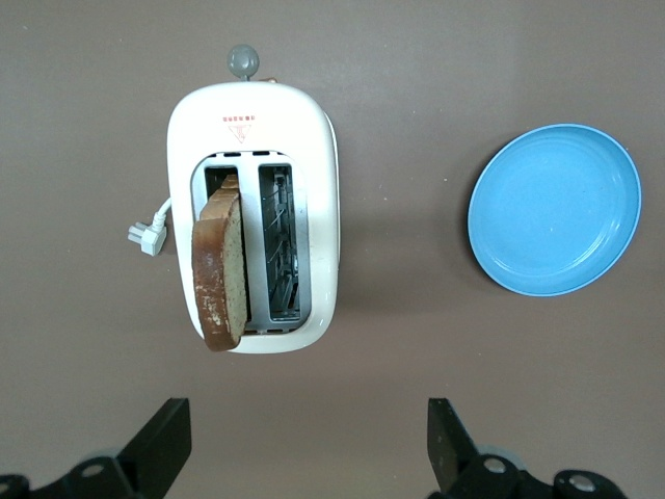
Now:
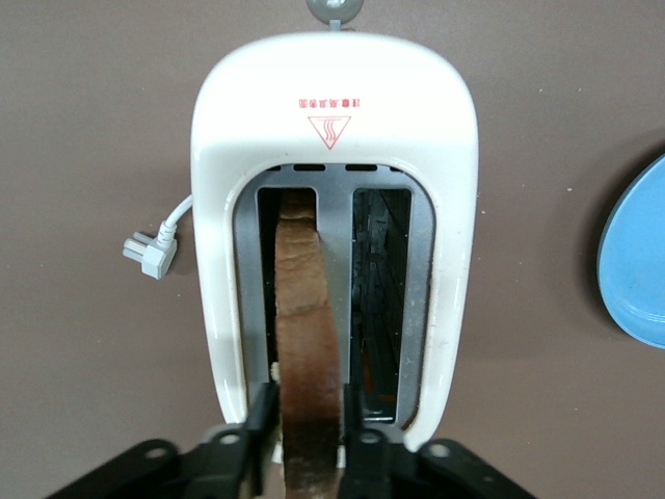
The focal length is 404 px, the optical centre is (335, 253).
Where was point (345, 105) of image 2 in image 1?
[247, 119]
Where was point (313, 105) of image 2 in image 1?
[230, 120]
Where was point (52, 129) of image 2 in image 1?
[80, 152]
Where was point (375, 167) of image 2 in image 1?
[268, 153]
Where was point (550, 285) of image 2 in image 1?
[443, 252]
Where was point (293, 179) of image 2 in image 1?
[224, 161]
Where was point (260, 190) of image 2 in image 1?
[205, 169]
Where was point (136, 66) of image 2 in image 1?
[138, 107]
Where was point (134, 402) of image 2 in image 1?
[135, 360]
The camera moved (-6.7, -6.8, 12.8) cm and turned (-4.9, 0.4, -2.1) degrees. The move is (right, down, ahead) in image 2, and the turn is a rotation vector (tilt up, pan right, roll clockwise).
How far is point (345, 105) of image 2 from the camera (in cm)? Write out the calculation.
Same point in image 1: (247, 119)
Lens distortion: small
Without the rotation = (247, 119) rotated by (4.9, -0.4, 2.1) degrees = (247, 76)
Parallax in x = 247 - 345 = -98 px
Pixels from centre = 247 - 335 = -88 px
Depth = (focal length * move right - pixels from centre * move ahead) / parallax = (404 * (-6.7) - (-88) * 12.8) / (-98) = (-2706.8 - (-1126.4)) / (-98) = -1580.4 / (-98) = 16.1 cm
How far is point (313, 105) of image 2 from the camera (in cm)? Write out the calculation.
Same point in image 1: (230, 120)
Lens distortion: small
Without the rotation = (230, 120) rotated by (4.9, -0.4, 2.1) degrees = (229, 76)
Parallax in x = 229 - 313 = -84 px
Pixels from centre = 229 - 335 = -106 px
Depth = (focal length * move right - pixels from centre * move ahead) / parallax = (404 * (-6.7) - (-106) * 12.8) / (-84) = (-2706.8 - (-1356.8)) / (-84) = -1350 / (-84) = 16.1 cm
